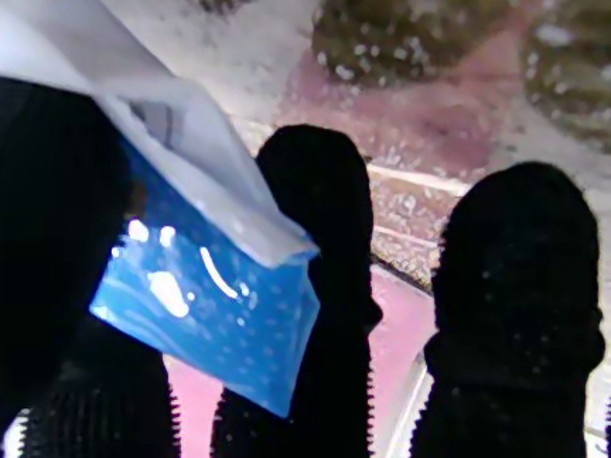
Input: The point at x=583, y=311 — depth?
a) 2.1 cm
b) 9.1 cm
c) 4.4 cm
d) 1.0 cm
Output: b) 9.1 cm
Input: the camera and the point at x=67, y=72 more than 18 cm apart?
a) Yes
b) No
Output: b) No
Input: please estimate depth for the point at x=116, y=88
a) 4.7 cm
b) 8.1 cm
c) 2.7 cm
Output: b) 8.1 cm
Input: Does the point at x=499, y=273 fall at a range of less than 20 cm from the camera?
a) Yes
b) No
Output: a) Yes
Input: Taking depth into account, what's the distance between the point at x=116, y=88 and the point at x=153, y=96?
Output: 0.4 cm
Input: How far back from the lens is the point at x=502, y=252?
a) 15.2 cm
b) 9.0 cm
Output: b) 9.0 cm
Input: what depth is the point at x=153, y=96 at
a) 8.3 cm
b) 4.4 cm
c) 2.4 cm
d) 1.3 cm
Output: a) 8.3 cm
